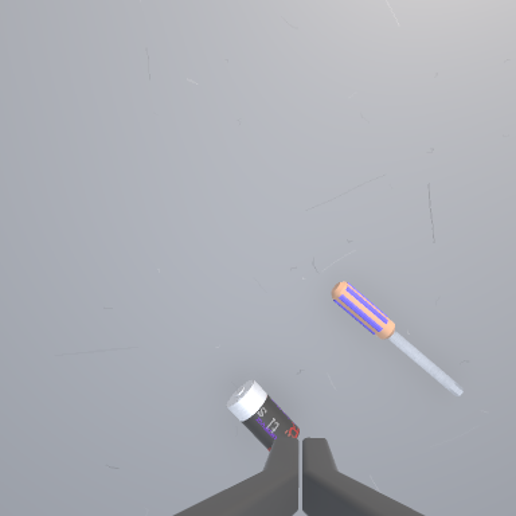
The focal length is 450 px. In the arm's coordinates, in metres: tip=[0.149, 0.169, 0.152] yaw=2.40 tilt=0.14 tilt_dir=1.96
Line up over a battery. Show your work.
Battery: pixel (261, 414)
Where the gripper would land: (267, 320)
Offset right in the image ≈ -0.005 m
Offset up in the image ≈ -0.059 m
Image right, in the arm's axes = (cos(yaw), sin(yaw)) = (cos(2.40), sin(2.40)) = (-0.737, 0.675)
Image up, in the arm's axes = (-sin(yaw), cos(yaw)) = (-0.675, -0.737)
Move = offset right × image right + offset up × image up = -0.005 × (-0.737, 0.675) + (-0.059) × (-0.675, -0.737) = (0.044, 0.040) m
Target = tip + move = (0.149, 0.169) + (0.044, 0.040) = (0.193, 0.209) m
Distance to move = √(0.044² + 0.040²) = 0.059 m
Lined up to begin with (within 0.02 m)? 0.059 ≥ 0.02, so no
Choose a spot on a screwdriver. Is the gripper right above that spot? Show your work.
Screwdriver: pixel (386, 329)
Where the gripper would land: (267, 320)
Offset right in the image ≈ 0.085 m
Offset up in the image ≈ -0.005 m
Image right, in the arm's axes = (cos(yaw), sin(yaw)) = (cos(2.40), sin(2.40)) = (-0.737, 0.675)
Image up, in the arm's axes = (-sin(yaw), cos(yaw)) = (-0.675, -0.737)
Move = offset right × image right + offset up × image up = 0.085 × (-0.737, 0.675) + (-0.005) × (-0.675, -0.737) = (-0.059, 0.061) m
Target = tip + move = (0.149, 0.169) + (-0.059, 0.061) = (0.090, 0.230) m
Distance to move = √((-0.059)² + 0.061²) = 0.085 m
Lined up (within 0.02 m)? 0.085 ≥ 0.02, so no
